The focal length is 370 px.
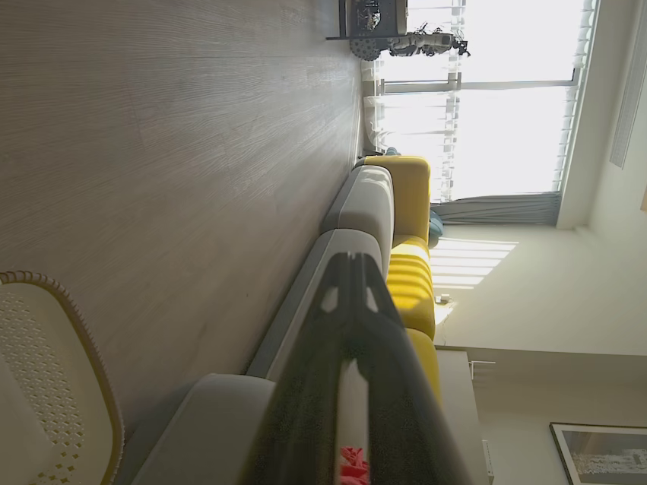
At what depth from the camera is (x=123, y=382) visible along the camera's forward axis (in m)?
0.71

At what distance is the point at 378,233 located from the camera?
2035mm

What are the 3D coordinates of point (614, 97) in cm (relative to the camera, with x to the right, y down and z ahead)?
(297.0, -147.8, 336.3)

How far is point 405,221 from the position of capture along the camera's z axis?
3173 millimetres

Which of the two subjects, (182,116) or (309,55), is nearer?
(182,116)

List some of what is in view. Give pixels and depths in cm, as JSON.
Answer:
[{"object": "grey sofa", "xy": [365, 207], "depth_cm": 212.8}]

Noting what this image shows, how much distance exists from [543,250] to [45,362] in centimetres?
409.3

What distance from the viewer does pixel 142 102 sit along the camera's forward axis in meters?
0.72

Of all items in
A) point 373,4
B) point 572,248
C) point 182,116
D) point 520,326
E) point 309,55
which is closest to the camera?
point 182,116

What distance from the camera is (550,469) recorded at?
1.99m

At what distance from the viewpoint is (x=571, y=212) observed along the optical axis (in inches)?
155.41

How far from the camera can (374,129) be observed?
12.869 feet

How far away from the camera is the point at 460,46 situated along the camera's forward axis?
3.03m

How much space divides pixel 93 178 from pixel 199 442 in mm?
456

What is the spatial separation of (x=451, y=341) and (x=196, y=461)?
2191 mm

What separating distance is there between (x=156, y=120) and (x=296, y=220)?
37.76 inches

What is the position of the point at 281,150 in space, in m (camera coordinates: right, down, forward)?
(-0.167, -0.370, 1.481)

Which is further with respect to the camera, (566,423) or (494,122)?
(494,122)
